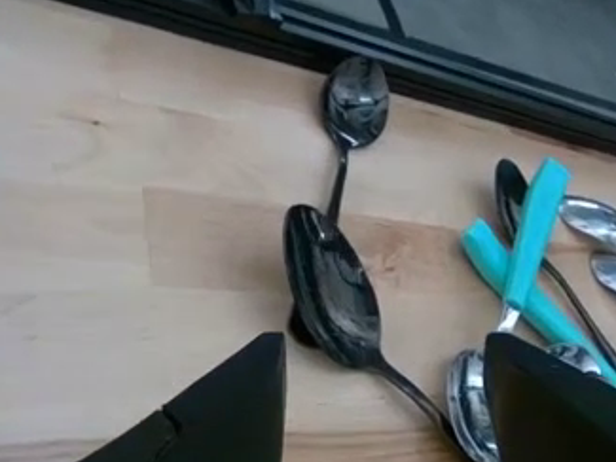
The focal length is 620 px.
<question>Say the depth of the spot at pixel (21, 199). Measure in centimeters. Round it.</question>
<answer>21cm or so.</answer>
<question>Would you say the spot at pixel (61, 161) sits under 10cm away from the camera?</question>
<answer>no</answer>
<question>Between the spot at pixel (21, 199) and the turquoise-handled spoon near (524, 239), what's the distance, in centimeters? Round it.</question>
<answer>Around 23cm, point to point.</answer>
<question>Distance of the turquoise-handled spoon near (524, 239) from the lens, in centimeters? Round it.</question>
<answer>That's 31cm.</answer>
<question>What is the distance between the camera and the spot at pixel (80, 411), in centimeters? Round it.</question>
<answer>Looks like 18cm.</answer>
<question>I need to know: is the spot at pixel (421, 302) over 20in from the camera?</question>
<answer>no</answer>
